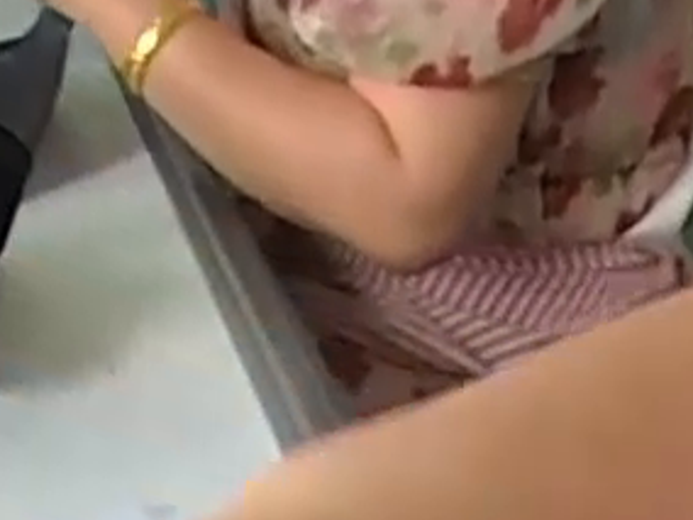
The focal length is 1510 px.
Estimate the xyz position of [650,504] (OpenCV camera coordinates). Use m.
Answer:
(0.055, 0.044, 0.276)

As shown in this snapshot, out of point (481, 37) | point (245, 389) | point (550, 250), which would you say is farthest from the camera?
point (550, 250)

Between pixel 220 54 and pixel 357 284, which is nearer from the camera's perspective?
pixel 220 54

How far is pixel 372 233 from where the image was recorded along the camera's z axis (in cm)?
79.7

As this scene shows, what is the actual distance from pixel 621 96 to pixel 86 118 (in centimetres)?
32.4

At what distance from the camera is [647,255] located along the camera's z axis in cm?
94.6

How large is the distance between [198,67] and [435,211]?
14.6cm

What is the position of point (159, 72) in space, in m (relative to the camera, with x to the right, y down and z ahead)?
(-0.100, -0.100, 0.810)

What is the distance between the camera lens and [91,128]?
0.944 metres

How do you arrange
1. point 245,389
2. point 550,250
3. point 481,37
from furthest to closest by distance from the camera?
point 550,250 → point 481,37 → point 245,389

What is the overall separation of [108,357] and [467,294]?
296 millimetres

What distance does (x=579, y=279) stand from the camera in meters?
0.930

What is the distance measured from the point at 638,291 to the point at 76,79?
374mm

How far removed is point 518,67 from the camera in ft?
2.467

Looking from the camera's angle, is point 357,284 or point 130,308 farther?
point 357,284

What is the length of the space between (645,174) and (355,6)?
240 mm

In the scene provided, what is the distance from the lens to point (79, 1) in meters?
0.824

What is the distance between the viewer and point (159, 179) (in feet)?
2.847

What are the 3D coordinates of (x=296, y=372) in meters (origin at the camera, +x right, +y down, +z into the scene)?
(-0.024, 0.054, 0.732)

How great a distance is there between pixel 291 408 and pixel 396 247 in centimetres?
15.5

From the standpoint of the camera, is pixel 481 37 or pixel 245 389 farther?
pixel 481 37

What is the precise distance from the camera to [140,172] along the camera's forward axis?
2.857 feet

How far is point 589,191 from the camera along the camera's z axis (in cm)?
91.1
